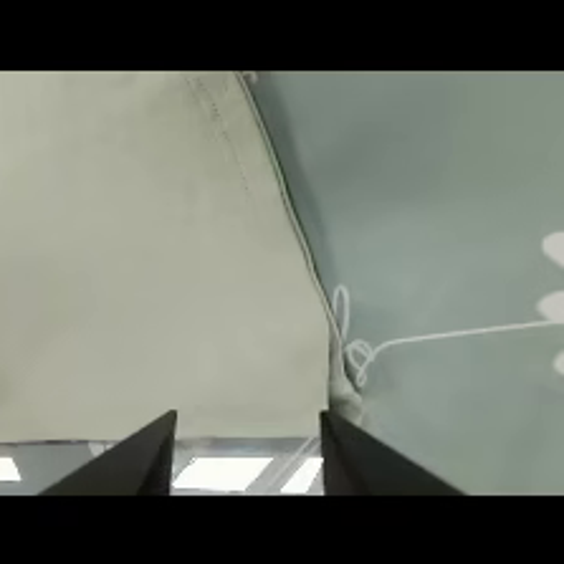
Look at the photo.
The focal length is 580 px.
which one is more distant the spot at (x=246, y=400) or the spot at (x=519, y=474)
spot at (x=246, y=400)
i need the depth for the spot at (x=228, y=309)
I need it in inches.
11.2
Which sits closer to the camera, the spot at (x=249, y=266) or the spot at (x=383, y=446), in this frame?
spot at (x=383, y=446)
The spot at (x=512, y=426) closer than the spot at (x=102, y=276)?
Yep.
